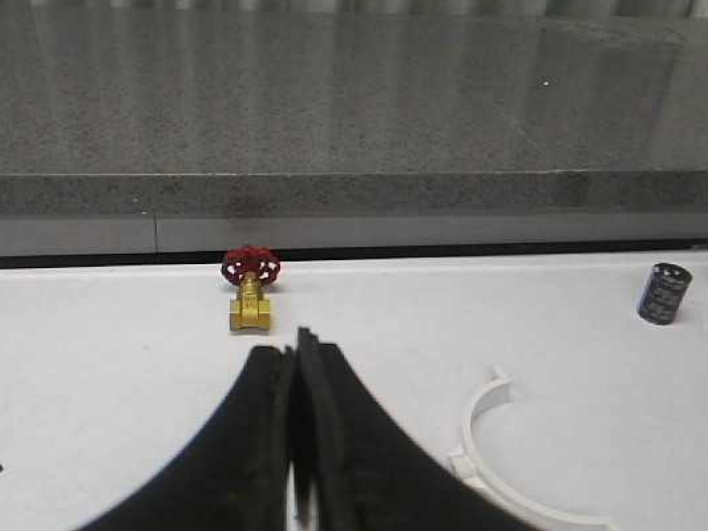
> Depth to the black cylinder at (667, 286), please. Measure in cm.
53.5 cm
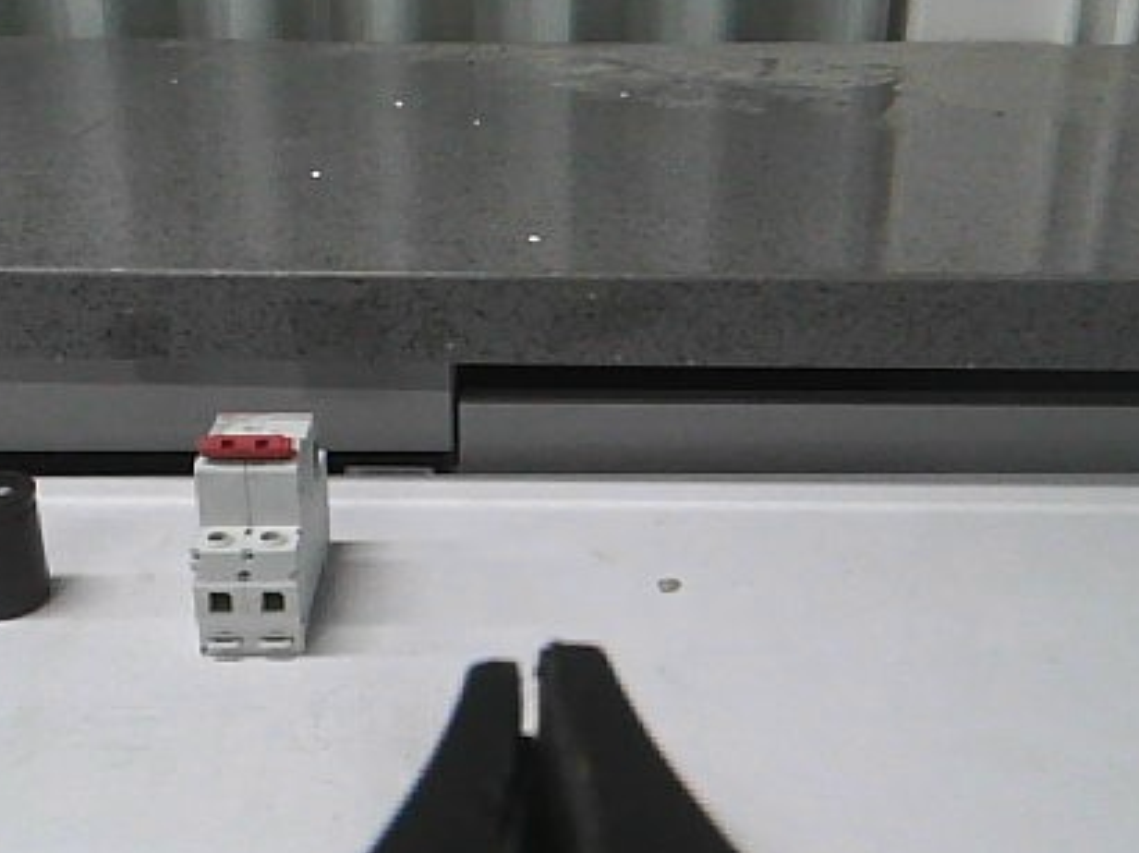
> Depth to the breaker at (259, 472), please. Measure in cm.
45.8 cm
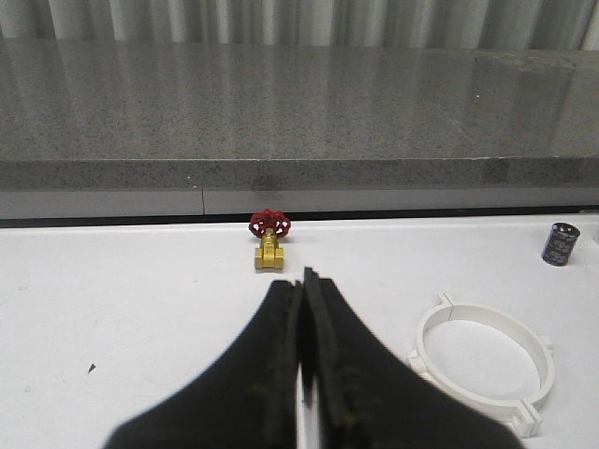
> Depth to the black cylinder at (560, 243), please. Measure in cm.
54.1 cm
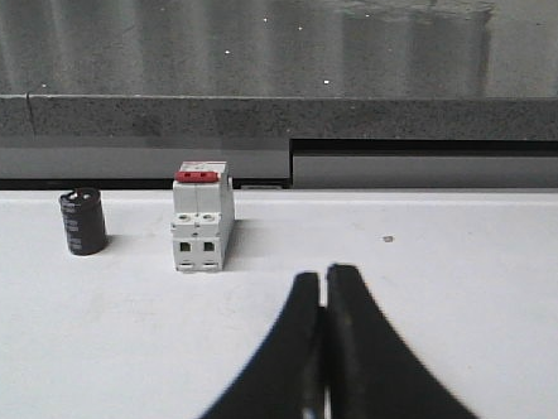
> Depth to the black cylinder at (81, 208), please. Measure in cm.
47.6 cm
